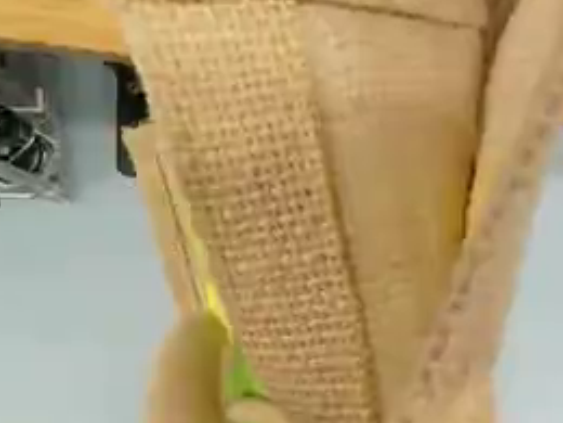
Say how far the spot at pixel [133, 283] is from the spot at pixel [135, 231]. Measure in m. It's about 0.113 metres.
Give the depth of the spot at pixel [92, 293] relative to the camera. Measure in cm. About 122.8 centimetres.
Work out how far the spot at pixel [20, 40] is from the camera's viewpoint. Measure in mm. About 585 millimetres from the camera.
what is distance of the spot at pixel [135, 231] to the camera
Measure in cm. It's roughly 124.6 centimetres from the lens.
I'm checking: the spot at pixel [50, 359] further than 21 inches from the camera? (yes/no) yes
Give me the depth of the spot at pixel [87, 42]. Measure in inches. About 23.0 inches from the camera.
